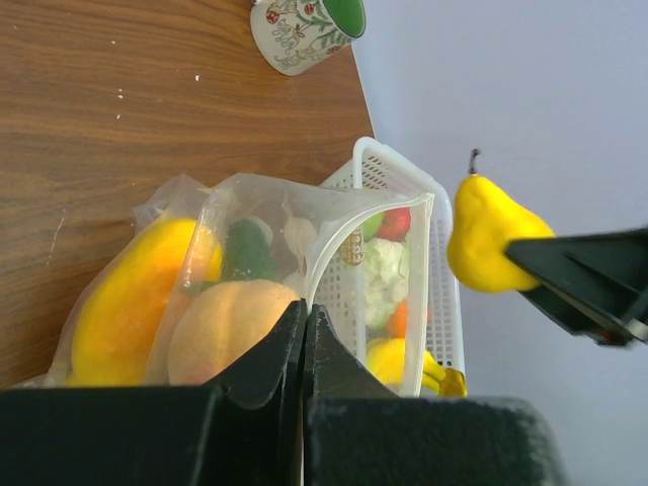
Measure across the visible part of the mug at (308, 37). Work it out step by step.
Real size: about 13.2 cm
Endpoints: (253, 37), (357, 37)
Apparent size = 357 - 253 = 104 px
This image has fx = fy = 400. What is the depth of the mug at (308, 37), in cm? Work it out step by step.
Depth = focal length * real size / apparent size = 400 * 13.2 / 104 = 50.8 cm
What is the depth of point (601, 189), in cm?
56.4
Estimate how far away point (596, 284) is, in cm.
25.7
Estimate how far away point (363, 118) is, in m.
0.678
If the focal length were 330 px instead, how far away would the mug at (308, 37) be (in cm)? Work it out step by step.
Depth = focal length * real size / apparent size = 330 * 13.2 / 104 = 41.9 cm
